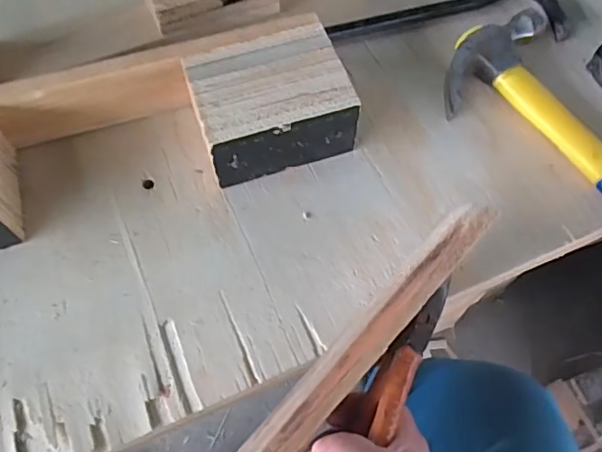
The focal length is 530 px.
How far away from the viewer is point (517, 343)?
105.1 centimetres

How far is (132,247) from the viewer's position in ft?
1.386

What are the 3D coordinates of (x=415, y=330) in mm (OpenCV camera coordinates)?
(75, 68, 349)

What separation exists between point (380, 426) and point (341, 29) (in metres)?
0.359

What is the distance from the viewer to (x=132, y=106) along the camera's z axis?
457 mm

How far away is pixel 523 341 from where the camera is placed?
3.448 feet

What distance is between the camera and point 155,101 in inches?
17.90

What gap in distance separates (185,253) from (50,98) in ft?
0.543

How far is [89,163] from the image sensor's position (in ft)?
1.528

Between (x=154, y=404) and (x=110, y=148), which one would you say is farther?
(x=110, y=148)

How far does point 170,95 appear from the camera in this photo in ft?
1.471

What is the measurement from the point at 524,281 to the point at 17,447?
95.0 cm

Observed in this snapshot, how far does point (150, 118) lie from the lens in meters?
0.482

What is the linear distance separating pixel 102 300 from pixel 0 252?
0.101 metres

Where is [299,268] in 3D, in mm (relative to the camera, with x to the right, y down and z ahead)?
(-1, 32, 412)

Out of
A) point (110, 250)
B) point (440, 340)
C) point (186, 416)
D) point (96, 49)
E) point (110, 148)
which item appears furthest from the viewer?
point (440, 340)

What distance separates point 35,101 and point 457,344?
87.9cm

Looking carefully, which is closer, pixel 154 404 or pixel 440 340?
pixel 154 404

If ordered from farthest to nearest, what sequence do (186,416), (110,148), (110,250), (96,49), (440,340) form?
1. (440,340)
2. (96,49)
3. (110,148)
4. (110,250)
5. (186,416)

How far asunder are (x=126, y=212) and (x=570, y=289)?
907 mm

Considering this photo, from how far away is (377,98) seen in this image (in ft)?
1.597

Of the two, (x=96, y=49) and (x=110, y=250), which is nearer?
(x=110, y=250)

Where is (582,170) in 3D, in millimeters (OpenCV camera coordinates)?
(229, -45, 434)
